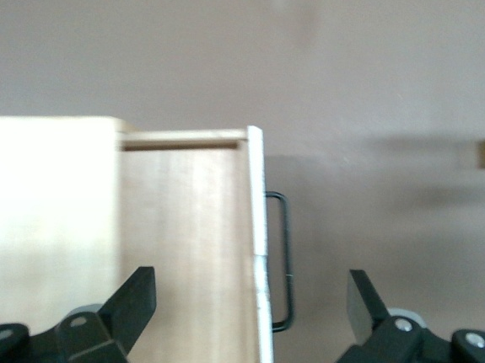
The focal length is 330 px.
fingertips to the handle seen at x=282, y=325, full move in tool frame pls 2.5 centimeters right, then 22.8 centimeters down, then 34.0 centimeters forward
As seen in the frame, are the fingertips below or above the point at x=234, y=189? below
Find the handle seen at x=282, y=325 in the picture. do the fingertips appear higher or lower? higher
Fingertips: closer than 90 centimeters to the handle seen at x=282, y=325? yes
